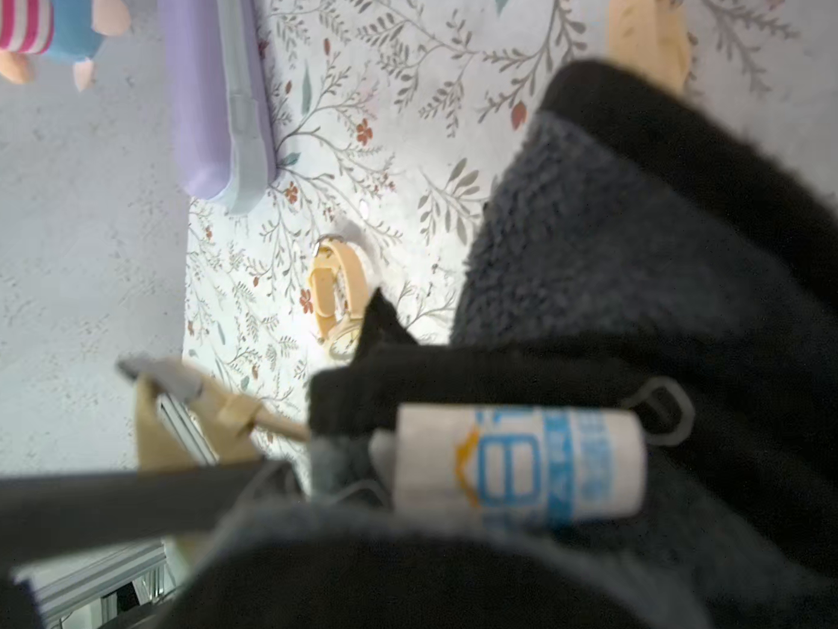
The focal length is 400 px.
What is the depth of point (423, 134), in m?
0.217
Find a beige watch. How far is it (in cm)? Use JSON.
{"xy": [647, 38], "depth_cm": 11.5}
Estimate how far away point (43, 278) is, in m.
0.424
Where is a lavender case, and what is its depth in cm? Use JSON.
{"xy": [226, 156], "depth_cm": 28.0}
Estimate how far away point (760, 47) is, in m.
0.126
